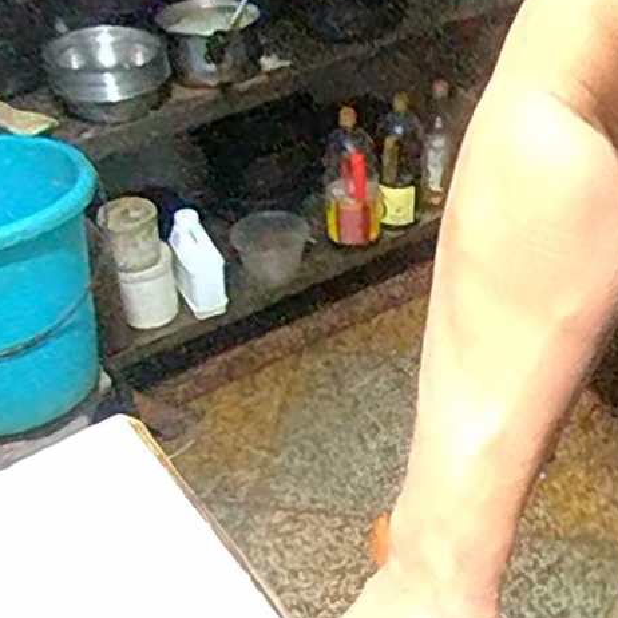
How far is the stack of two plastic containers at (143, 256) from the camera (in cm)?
167.6
